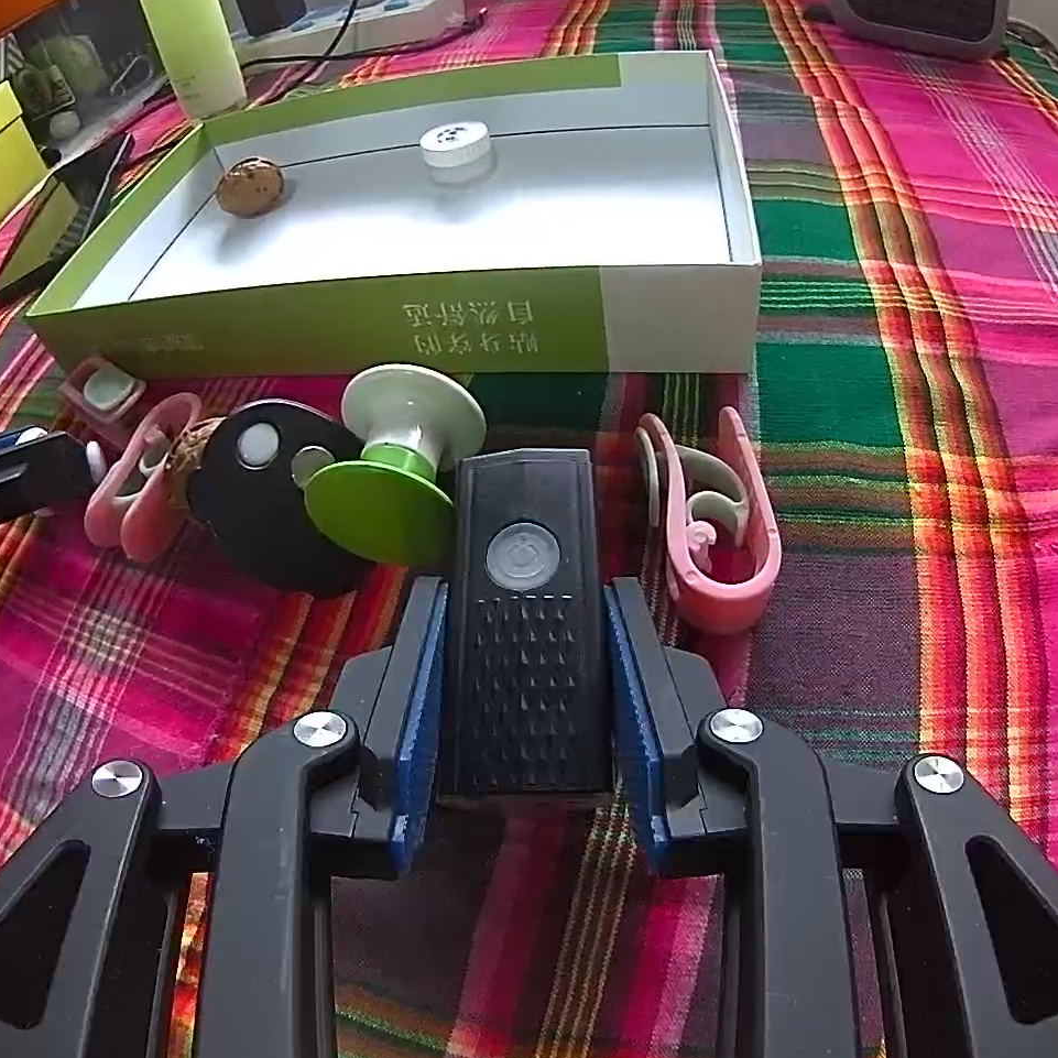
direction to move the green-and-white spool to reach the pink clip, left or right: right
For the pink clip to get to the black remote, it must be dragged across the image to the left.
